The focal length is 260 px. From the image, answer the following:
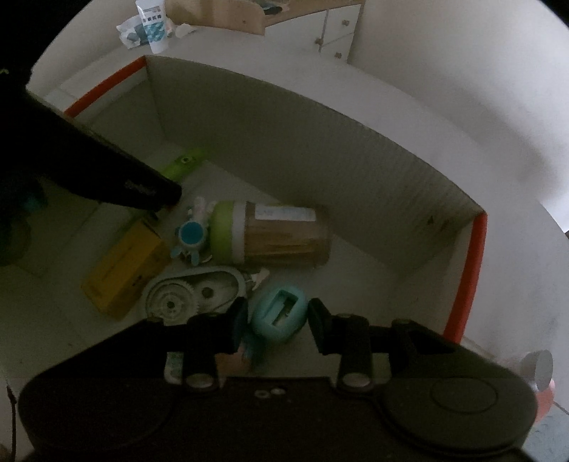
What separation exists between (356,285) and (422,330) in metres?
0.12

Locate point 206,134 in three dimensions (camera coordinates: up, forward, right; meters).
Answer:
(0.094, 0.210, -0.065)

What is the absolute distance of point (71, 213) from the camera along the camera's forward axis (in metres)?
0.18

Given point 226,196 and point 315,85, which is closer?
point 226,196

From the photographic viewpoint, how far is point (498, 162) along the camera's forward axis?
11.76 inches

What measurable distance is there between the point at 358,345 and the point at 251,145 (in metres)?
0.16

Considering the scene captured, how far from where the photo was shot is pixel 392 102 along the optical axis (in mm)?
319

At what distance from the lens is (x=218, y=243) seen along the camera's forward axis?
0.17 m

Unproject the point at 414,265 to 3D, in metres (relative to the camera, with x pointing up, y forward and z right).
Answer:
(-0.017, 0.182, 0.101)

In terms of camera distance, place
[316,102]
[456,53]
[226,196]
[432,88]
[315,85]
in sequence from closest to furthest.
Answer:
[316,102] < [226,196] < [315,85] < [456,53] < [432,88]

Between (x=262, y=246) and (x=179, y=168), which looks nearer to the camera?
(x=262, y=246)

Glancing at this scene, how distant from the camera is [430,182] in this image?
0.416 ft

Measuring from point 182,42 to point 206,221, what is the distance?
0.42 metres

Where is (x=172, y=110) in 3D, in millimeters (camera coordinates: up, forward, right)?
(121, 205, -99)

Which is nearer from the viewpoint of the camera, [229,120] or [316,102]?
[316,102]

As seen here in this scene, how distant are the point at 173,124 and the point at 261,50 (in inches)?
10.20

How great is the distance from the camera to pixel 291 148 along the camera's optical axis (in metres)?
0.17

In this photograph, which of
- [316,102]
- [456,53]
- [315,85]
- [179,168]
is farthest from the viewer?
[456,53]

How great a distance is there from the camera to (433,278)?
5.42 inches

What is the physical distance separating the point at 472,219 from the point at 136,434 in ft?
0.55

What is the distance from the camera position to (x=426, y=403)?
1.70 inches

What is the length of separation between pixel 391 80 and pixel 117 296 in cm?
111.0

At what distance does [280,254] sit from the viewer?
0.582 ft
